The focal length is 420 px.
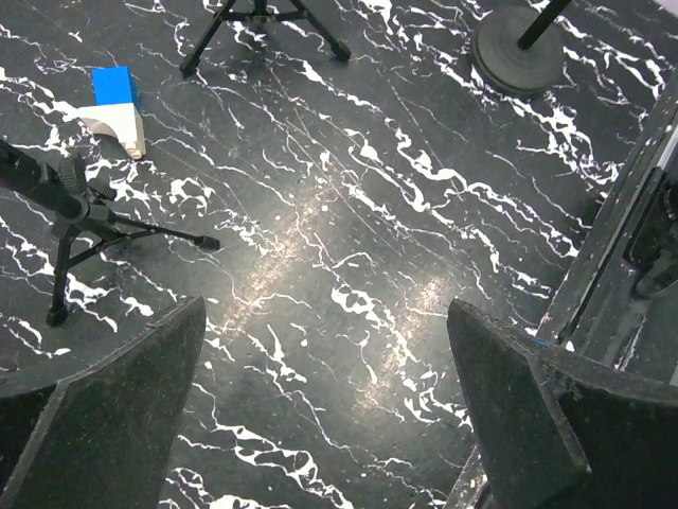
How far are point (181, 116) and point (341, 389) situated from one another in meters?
0.318

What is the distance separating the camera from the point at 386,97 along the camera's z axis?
0.462m

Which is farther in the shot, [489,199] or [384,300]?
[489,199]

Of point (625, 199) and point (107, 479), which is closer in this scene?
point (107, 479)

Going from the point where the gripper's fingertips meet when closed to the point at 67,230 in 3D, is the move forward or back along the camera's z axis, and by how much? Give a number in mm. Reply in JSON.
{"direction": "forward", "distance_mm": 148}

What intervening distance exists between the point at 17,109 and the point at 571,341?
61.5 centimetres

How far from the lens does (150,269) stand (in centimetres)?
39.2

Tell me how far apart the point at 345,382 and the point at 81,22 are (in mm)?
458

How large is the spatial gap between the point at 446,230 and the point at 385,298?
10.1cm

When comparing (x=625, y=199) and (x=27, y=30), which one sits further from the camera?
(x=625, y=199)

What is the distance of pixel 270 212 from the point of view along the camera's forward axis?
1.373 ft

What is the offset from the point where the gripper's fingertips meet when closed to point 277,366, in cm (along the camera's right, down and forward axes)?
(-4.9, 8.4, 24.2)

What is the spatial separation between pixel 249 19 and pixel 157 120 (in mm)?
147

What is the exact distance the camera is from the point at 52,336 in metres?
0.368

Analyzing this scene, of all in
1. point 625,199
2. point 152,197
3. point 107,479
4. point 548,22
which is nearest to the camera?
point 107,479

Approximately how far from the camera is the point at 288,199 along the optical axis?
0.424 meters

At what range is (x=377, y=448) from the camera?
390 mm

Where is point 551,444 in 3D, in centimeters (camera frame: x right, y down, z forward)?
(4.4, 3.7, 8.1)

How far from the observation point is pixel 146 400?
103mm

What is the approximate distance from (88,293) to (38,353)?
2.58 inches

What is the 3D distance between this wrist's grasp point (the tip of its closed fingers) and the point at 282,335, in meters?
0.258

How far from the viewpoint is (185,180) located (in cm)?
41.2

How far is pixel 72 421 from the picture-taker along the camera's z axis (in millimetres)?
74

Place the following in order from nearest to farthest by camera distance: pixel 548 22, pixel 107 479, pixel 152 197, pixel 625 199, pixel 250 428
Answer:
pixel 107 479 < pixel 250 428 < pixel 152 197 < pixel 548 22 < pixel 625 199

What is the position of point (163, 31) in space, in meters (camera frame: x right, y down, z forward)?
(-0.180, -0.243, 0.440)

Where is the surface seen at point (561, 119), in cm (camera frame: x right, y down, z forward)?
(27.6, -16.5, 49.0)

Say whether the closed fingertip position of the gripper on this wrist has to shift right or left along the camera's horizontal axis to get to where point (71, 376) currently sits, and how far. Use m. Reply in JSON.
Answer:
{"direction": "left", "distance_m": 0.047}
